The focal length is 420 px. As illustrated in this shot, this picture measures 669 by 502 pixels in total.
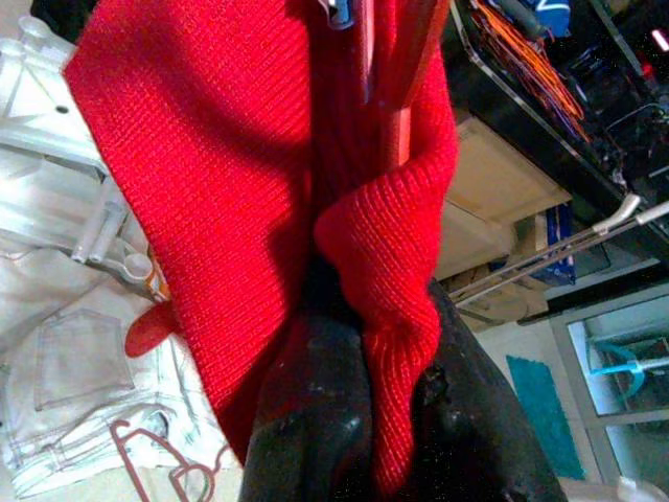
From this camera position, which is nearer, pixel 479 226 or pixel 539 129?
pixel 539 129

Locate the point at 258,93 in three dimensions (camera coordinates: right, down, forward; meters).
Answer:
(-0.014, -0.029, 0.079)

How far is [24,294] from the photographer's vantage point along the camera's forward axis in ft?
2.381

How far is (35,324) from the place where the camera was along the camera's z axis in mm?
710

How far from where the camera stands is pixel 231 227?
3.06 inches

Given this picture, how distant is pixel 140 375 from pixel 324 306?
82.7cm

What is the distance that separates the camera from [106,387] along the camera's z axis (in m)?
0.734

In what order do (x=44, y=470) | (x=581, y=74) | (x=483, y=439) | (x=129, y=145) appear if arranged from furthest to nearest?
(x=581, y=74), (x=44, y=470), (x=129, y=145), (x=483, y=439)

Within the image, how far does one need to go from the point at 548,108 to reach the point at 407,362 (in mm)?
905

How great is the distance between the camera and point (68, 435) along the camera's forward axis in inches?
26.15

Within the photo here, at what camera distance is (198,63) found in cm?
7.7

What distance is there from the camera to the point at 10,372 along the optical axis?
65.9 centimetres

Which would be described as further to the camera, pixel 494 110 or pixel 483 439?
pixel 494 110

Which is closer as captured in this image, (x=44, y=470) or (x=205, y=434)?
(x=44, y=470)

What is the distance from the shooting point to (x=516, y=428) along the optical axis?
5.6 centimetres

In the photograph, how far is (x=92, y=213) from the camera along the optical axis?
839 mm

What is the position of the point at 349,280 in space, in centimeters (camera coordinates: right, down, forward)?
(0.3, 0.5, 6.5)

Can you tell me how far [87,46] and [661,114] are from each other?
1.235 m

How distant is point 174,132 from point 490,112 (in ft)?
2.696

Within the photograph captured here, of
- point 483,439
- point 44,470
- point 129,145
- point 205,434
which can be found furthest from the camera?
point 205,434

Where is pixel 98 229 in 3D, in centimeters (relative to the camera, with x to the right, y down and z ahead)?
(-46.1, -3.2, 82.2)

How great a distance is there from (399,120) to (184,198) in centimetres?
4.1
